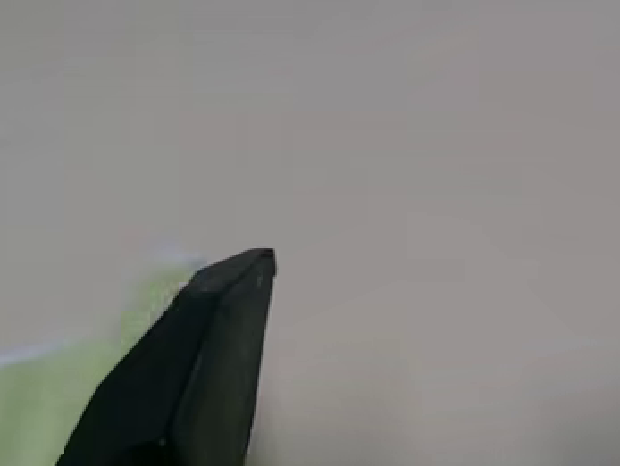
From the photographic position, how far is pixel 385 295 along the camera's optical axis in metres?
0.249

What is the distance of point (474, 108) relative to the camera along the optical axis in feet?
1.054

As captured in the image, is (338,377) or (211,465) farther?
(338,377)

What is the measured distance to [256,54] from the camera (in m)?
0.416

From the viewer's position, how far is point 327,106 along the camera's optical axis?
35.5 cm

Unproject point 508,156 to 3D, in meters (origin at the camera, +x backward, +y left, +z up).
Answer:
(-0.289, -0.085, 0.032)

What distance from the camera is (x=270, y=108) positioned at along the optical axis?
1.206ft

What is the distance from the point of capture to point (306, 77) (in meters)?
0.382

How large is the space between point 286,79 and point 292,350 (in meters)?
0.190

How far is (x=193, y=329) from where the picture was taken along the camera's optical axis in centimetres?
9.7

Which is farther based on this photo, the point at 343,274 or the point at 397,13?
the point at 397,13

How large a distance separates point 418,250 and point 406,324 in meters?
0.035

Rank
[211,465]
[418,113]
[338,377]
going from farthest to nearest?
[418,113] > [338,377] > [211,465]

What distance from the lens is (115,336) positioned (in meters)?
0.270

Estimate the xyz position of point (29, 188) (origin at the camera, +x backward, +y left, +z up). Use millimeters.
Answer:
(-366, 137, 22)

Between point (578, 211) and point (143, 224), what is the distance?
185 mm

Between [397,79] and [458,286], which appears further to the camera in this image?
[397,79]

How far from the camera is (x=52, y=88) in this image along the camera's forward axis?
1.476 ft

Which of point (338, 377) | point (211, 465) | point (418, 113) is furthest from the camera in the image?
point (418, 113)

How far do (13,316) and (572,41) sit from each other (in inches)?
11.36

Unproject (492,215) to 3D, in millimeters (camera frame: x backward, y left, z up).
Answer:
(-265, -71, 7)

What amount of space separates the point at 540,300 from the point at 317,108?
171 mm

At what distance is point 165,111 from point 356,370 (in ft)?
0.714
